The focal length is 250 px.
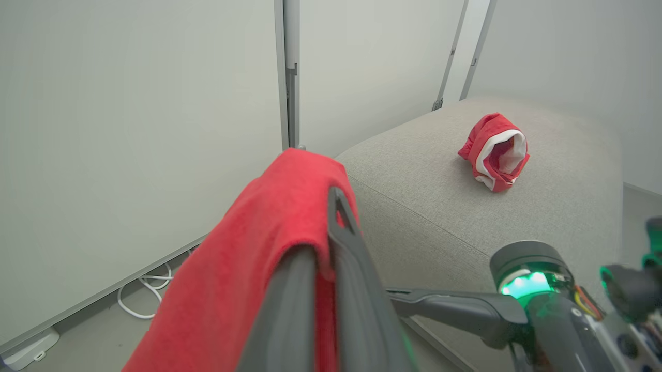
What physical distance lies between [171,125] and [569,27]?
147.9cm

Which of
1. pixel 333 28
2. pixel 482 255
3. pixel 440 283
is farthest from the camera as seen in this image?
pixel 333 28

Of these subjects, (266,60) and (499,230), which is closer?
(499,230)

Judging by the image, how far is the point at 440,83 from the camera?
143.4 cm

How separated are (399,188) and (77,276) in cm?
70.9

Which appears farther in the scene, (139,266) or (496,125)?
(139,266)

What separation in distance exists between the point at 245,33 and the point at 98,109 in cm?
33.5

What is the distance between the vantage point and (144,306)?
619mm

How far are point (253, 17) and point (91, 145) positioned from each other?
0.42 m

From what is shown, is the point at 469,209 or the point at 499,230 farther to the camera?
the point at 469,209

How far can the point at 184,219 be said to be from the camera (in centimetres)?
65.4

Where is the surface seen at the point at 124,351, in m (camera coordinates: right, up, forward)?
(-0.460, -0.386, 0.532)

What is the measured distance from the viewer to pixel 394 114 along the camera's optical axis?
4.017ft

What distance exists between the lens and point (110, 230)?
53.2 cm

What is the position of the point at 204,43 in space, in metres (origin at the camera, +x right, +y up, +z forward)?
(-0.265, 0.284, 0.517)

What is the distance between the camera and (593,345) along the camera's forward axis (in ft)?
0.32

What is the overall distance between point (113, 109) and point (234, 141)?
0.26 meters

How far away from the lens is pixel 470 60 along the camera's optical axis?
133.2 centimetres

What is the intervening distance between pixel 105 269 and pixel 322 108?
730mm

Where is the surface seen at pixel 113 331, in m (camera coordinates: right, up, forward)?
(-0.514, -0.362, 0.565)

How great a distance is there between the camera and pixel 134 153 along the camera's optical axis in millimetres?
508

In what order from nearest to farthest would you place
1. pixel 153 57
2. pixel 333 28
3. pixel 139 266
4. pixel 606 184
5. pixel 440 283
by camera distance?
pixel 440 283 → pixel 153 57 → pixel 606 184 → pixel 139 266 → pixel 333 28

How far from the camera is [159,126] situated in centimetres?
52.1
